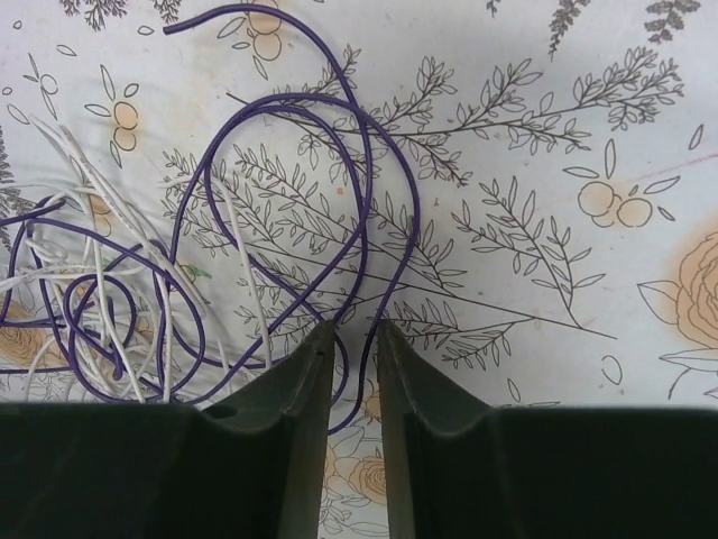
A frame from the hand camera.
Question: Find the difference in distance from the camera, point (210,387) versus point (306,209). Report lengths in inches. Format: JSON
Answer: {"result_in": 1.5}

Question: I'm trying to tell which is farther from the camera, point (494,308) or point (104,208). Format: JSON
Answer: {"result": "point (104,208)"}

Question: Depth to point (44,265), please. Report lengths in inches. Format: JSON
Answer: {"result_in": 7.4}

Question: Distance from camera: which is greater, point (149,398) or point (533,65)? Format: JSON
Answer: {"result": "point (149,398)"}

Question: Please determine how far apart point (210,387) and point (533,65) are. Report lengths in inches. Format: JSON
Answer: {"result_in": 6.4}

